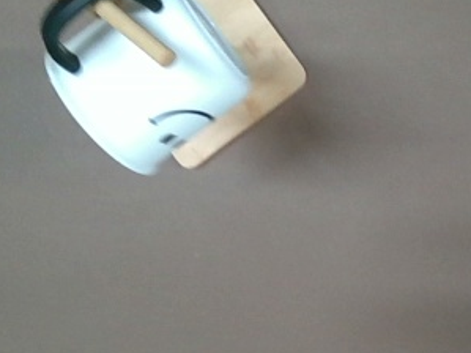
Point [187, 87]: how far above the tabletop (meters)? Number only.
0.300
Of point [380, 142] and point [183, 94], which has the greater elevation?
point [183, 94]
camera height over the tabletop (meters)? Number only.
0.632
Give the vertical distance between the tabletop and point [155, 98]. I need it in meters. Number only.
0.303
